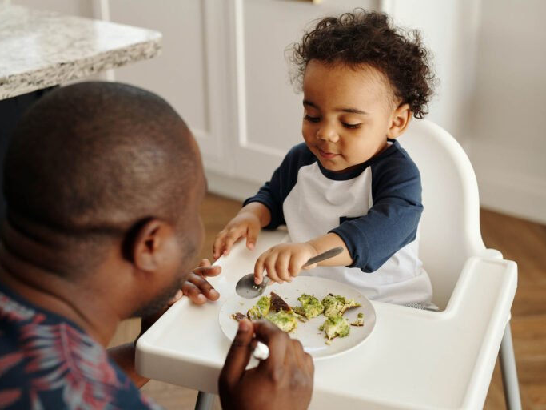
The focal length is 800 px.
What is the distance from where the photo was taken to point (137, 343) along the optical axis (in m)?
1.07

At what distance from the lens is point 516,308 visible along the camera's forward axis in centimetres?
235

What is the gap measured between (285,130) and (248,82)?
220 millimetres

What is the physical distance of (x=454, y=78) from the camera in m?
2.79

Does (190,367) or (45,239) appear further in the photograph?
(190,367)

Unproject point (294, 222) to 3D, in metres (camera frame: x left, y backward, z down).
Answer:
(-0.04, -1.40, 0.03)

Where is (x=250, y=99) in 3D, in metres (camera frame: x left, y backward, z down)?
(0.08, -2.86, -0.38)

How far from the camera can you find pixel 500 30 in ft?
9.15

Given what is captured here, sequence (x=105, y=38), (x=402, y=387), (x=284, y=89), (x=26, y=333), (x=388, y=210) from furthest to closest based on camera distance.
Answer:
(x=284, y=89), (x=105, y=38), (x=388, y=210), (x=402, y=387), (x=26, y=333)

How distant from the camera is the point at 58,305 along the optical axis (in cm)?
77

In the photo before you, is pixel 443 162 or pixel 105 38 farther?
pixel 105 38

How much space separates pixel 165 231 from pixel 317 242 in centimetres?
42

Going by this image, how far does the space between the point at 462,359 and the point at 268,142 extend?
6.30 feet

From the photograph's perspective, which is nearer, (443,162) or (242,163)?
(443,162)

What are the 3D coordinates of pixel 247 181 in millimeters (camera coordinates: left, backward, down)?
(98, -3062, -90)

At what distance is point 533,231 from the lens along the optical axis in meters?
2.81

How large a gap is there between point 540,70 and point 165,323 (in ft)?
6.73

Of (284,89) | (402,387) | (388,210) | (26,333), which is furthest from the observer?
(284,89)

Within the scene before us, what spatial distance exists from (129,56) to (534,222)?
1.67 meters

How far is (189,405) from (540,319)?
3.45 feet

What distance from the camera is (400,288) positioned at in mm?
1321

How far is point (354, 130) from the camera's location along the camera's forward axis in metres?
1.30

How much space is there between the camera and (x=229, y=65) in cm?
285
